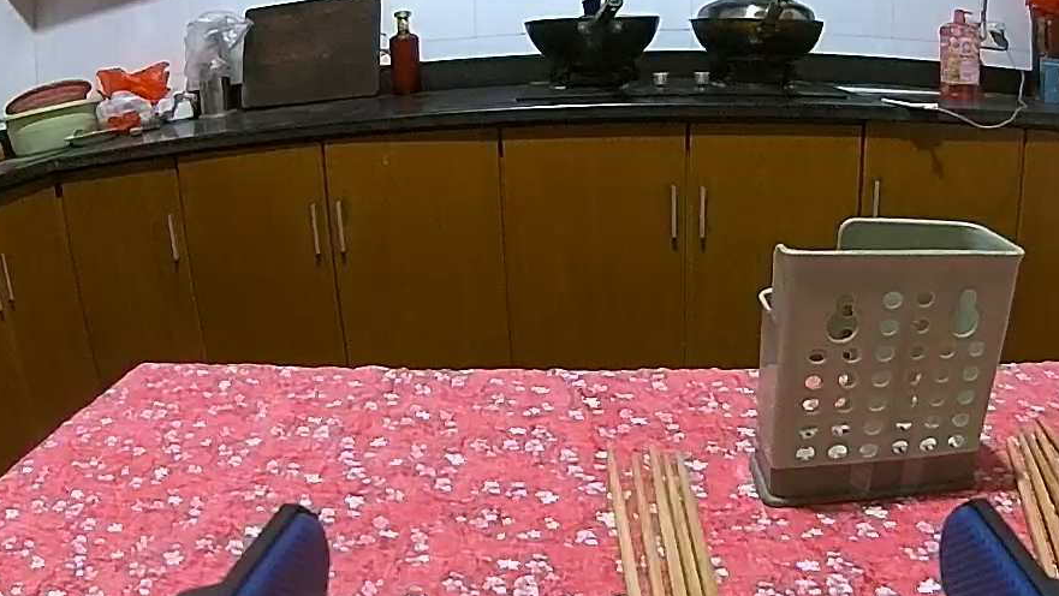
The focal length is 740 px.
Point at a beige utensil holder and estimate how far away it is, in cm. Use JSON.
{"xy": [884, 328], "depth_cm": 35.7}
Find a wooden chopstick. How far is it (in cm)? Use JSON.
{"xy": [630, 577], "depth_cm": 32.8}
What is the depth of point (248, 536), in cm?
34.5
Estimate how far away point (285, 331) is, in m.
1.55
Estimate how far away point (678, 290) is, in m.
1.58
